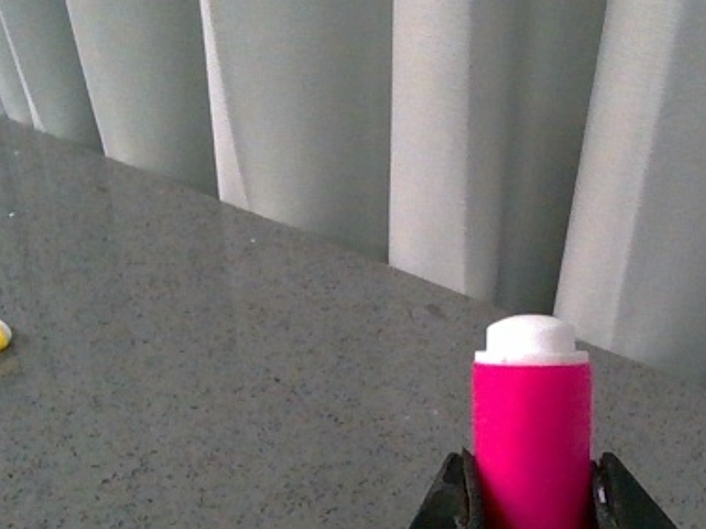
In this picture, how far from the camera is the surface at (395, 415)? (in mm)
373
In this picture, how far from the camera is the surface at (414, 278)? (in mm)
484
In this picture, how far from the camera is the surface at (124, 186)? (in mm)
603
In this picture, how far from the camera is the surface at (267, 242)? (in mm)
526
